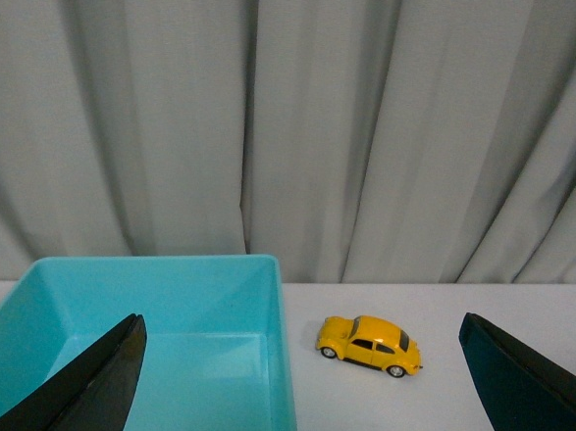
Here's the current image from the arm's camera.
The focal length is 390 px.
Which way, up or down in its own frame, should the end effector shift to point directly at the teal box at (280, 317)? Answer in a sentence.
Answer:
For pointing at the teal box at (280, 317), the required vertical shift in the gripper's frame is down.
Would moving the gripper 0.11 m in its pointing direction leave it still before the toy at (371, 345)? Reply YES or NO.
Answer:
YES
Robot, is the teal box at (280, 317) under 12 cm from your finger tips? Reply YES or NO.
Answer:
NO
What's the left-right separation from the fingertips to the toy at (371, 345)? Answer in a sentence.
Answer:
The left-right offset of the toy at (371, 345) with respect to the end effector is 4.0 in to the right.
